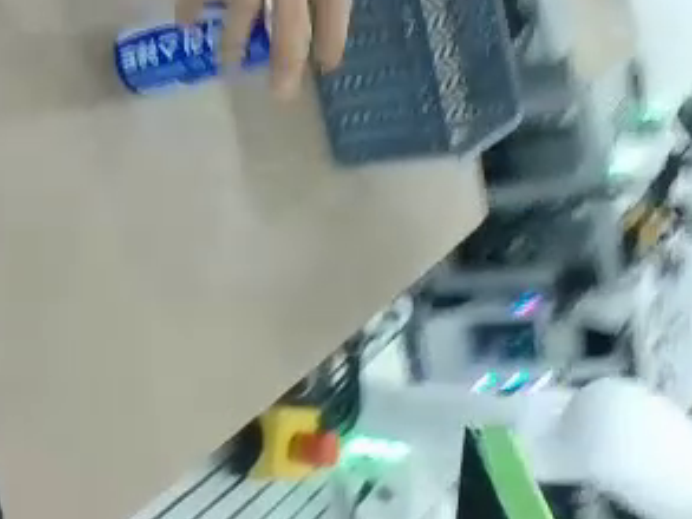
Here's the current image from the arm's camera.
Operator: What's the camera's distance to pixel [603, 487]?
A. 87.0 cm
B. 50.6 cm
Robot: A.
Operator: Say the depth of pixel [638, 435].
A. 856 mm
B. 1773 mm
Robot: A.
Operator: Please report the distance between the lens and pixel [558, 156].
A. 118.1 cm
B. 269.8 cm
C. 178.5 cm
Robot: B.
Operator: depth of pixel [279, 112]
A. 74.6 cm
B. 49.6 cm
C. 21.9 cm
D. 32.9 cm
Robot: A.
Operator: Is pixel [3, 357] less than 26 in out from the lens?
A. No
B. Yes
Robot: B.
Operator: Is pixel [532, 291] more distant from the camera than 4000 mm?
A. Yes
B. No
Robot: B.
